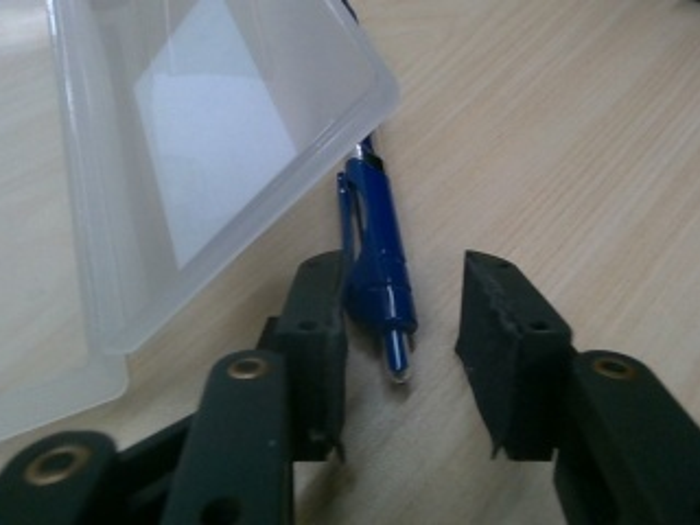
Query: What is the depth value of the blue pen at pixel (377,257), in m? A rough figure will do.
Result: about 0.11 m
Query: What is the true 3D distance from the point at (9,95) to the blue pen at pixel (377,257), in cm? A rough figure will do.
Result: about 14 cm
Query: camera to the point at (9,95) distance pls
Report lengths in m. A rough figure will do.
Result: about 0.15 m
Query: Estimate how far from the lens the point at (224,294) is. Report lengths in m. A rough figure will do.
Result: about 0.12 m
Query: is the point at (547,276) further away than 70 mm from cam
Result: yes
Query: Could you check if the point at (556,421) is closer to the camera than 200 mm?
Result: yes
